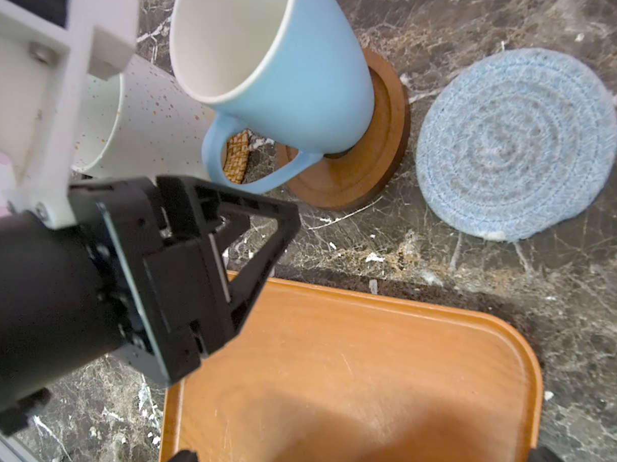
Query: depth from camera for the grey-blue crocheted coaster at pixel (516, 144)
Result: 19.8 cm.
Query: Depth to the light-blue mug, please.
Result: 15.0 cm.
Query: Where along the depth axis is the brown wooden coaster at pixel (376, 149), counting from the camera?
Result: 23.6 cm.
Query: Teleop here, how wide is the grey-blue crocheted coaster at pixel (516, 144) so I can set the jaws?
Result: 11.0 cm.
